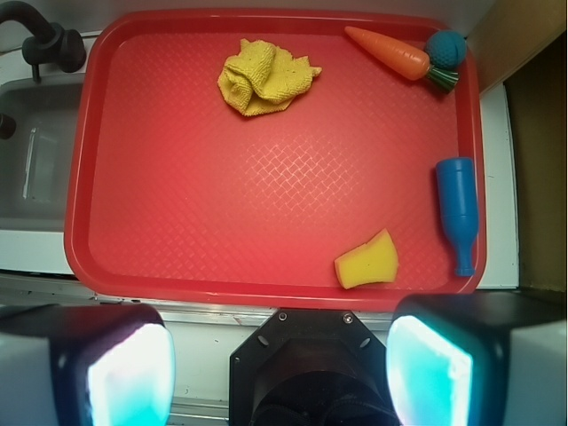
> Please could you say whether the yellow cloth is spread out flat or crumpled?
The yellow cloth is crumpled.
> Checking: how far is the spot at [172, 193] from my camera right now? (in cm) Answer in JSON.
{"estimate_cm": 29.4}
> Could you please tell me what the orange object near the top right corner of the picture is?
It is a toy carrot with a green top.
> Depth of the yellow sponge at [368, 263] from the viewer? (in cm) Answer in JSON.
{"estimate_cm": 26.5}
> The spot at [283, 217] — depth? (in cm) Answer in JSON.
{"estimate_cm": 28.9}
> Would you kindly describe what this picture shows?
A robot's gripper camera looks down on a red tray holding a yellow cloth, a carrot, a small blue ball, a blue bottle and a yellow sponge, with a grey sink to the left.
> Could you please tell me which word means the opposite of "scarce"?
Abundant or plentiful
> How far away from the viewer does the red tray at [267, 231] sit? (in cm) Answer in JSON.
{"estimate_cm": 28.8}
